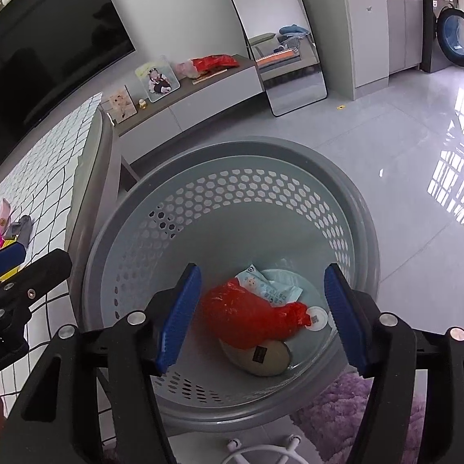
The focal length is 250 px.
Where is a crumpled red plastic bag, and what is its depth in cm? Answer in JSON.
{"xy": [245, 317], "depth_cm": 31.6}
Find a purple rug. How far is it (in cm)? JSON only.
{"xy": [343, 406], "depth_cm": 25.8}
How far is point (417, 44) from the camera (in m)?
1.36
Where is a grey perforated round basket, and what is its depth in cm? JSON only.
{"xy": [261, 145], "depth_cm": 24.3}
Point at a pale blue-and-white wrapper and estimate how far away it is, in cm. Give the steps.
Location: (269, 284)
Opposite edges: (238, 273), (295, 301)
Span in pixels = sqrt((295 - 238)**2 + (301 - 273)**2) = 64 px
True span ~ 10.5 cm
Depth = focal length * true span / span in pixels = 250 * 10.5 / 64 = 41.0 cm
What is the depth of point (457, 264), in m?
0.72
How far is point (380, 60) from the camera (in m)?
1.30
